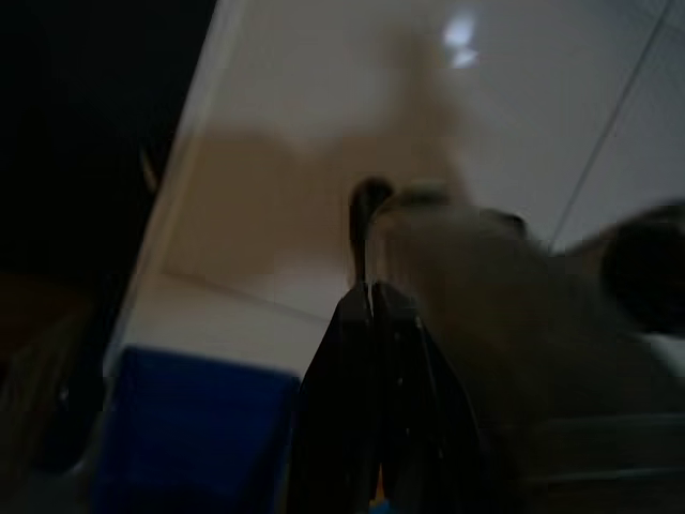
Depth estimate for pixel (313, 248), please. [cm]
64 centimeters
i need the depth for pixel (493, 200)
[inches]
26 inches
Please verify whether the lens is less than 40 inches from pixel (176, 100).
yes
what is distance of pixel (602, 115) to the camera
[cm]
66 centimeters
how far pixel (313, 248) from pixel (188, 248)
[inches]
7 inches
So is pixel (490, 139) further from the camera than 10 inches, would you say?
yes
